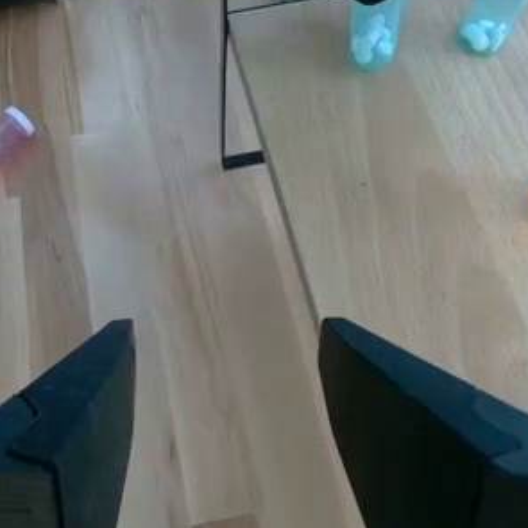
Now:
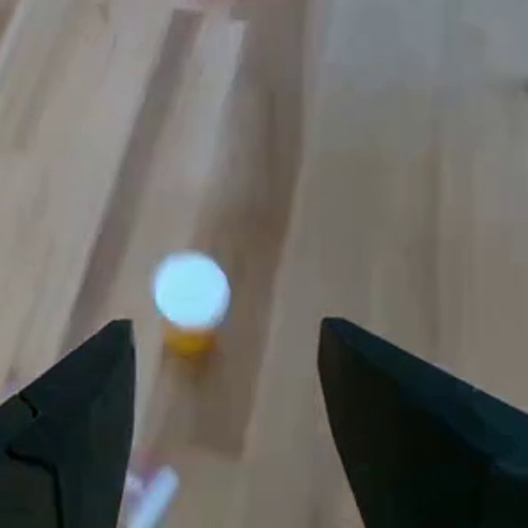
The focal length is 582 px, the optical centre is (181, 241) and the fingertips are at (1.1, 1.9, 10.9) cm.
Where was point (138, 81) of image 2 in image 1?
out of view
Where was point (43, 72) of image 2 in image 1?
out of view
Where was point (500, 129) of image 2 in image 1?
[211, 204]
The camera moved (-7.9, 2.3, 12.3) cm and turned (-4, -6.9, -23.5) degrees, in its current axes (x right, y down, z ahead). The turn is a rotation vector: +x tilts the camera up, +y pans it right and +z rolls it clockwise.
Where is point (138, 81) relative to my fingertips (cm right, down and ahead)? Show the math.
Match in image 1: out of view, so can't triangulate
Estimated depth: about 31.2 cm
Right of the camera = (x - centre x) * depth / focal length = (138 - 181) * 31.2 / 582 = -2.3 cm
Down from the camera = (y - centre y) * depth / focal length = (81 - 241) * 31.2 / 582 = -8.6 cm
Offset = (right, down, depth) - fingertips = (-2.3, -8.6, 31.2) - (1.1, 1.9, 10.9) = (-3.4, -10.5, 20.3) cm
Would the fingertips close on that exact spot? no
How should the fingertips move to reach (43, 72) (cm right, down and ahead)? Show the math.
Match in image 1: out of view, so can't triangulate
Estimated depth: about 31.4 cm
Right of the camera = (x - centre x) * depth / focal length = (43 - 181) * 31.4 / 582 = -7.4 cm
Down from the camera = (y - centre y) * depth / focal length = (72 - 241) * 31.4 / 582 = -9.1 cm
Offset = (right, down, depth) - fingertips = (-7.4, -9.1, 31.4) - (1.1, 1.9, 10.9) = (-8.5, -11.0, 20.5) cm
Would the fingertips close on that exact spot? no
